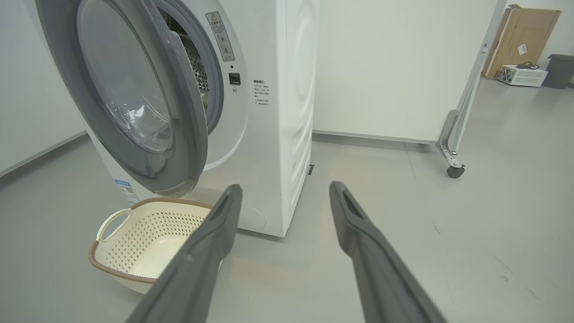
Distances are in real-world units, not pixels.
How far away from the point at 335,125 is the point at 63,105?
1.449m

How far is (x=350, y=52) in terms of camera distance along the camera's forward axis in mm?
940

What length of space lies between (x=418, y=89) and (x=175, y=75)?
1.000 metres

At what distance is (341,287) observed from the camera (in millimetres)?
567

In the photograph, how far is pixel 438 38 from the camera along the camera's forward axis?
845 millimetres

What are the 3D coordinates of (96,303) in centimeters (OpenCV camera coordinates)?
(-47.9, 35.4, 53.9)

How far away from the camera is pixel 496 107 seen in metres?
1.638

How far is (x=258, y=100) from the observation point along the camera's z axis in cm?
43.1

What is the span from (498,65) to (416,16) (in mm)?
2457

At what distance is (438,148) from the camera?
1.045 metres

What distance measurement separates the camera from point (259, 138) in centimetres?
48.0

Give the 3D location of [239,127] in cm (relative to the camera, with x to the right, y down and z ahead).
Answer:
(-10.5, -7.8, 49.8)

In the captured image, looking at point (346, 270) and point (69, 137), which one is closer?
point (346, 270)

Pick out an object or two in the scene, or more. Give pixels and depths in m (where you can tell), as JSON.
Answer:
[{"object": "cardboard box", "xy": [522, 40], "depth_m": 2.178}, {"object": "dark bin", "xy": [558, 70]}]

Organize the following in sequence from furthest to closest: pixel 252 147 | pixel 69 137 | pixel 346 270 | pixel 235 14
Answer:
pixel 69 137 → pixel 346 270 → pixel 252 147 → pixel 235 14

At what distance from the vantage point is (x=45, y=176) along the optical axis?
1.016 meters

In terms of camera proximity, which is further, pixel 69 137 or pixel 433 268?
pixel 69 137

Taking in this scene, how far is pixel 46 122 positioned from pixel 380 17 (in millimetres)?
1640
